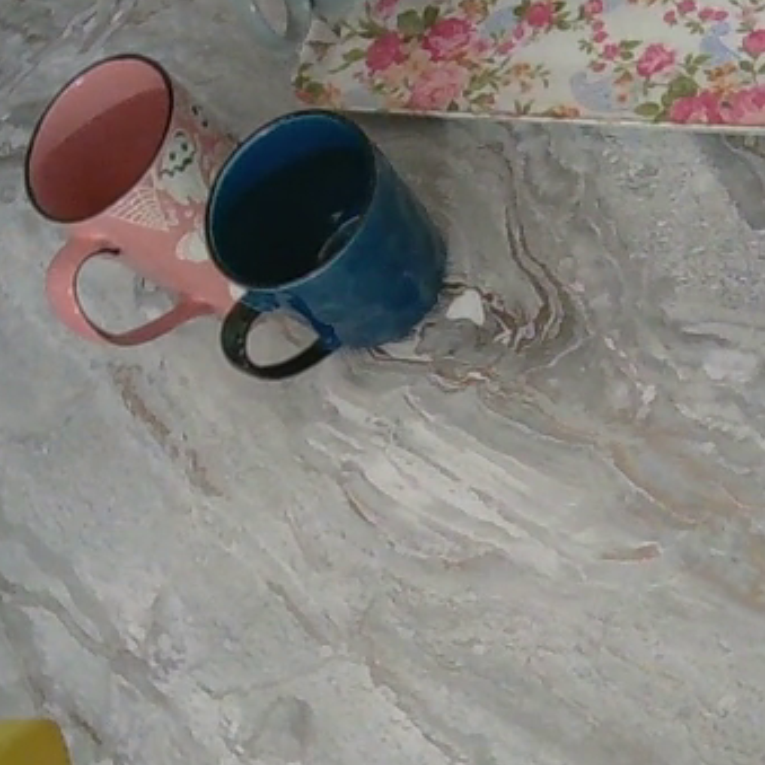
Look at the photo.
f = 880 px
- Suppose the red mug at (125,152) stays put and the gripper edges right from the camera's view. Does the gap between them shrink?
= no
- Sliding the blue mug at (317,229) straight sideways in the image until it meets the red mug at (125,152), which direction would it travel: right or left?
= left
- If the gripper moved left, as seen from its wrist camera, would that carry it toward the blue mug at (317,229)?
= yes
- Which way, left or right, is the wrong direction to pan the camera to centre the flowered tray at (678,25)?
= left
